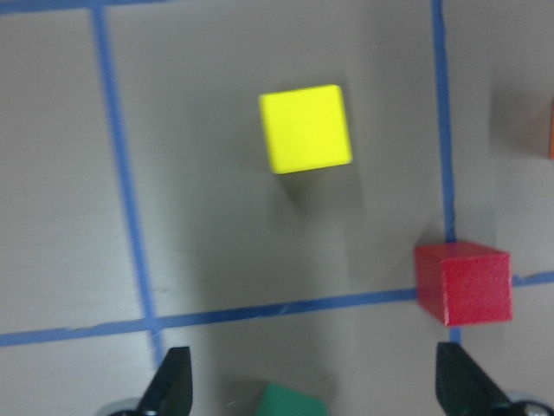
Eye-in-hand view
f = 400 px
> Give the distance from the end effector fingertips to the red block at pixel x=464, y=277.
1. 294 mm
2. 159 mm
2
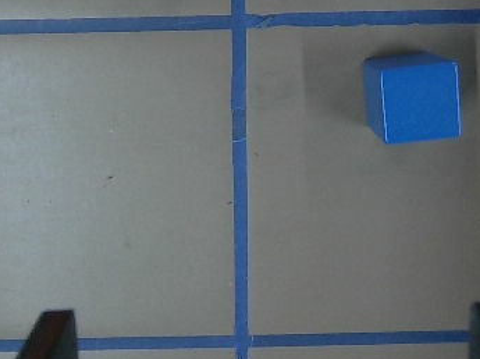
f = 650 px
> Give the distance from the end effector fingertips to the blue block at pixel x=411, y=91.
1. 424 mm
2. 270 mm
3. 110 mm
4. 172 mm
2
